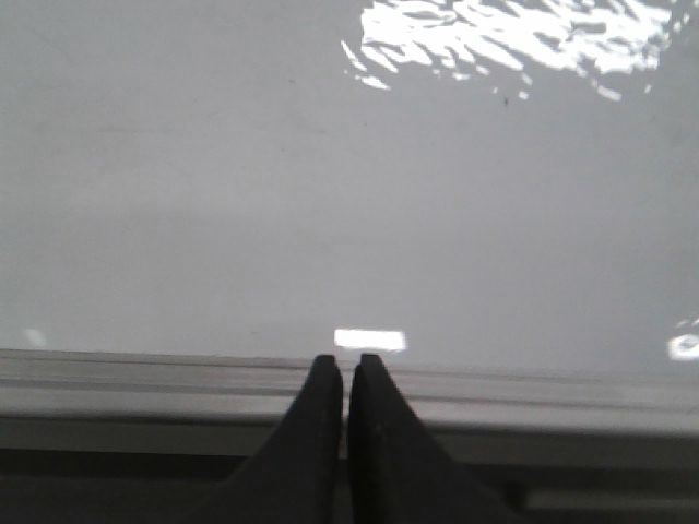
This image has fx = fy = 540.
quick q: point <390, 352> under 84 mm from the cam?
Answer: No.
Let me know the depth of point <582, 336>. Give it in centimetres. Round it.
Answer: 19
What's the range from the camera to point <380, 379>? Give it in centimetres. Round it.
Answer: 10
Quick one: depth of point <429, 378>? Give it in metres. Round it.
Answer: 0.18
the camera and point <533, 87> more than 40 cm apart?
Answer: No.
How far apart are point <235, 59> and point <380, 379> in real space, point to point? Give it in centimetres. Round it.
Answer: 13
